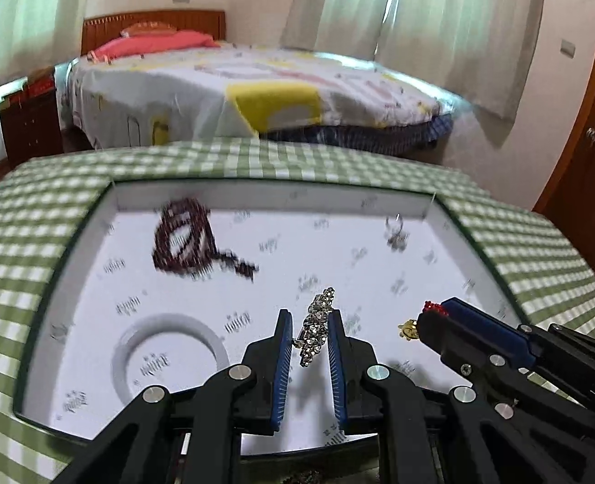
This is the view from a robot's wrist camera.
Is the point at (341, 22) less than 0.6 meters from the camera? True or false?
False.
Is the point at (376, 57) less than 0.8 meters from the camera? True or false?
False.
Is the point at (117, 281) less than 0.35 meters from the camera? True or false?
True.
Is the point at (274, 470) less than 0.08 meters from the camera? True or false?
False.
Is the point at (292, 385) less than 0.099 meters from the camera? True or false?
False.
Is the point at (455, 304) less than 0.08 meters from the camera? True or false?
False.
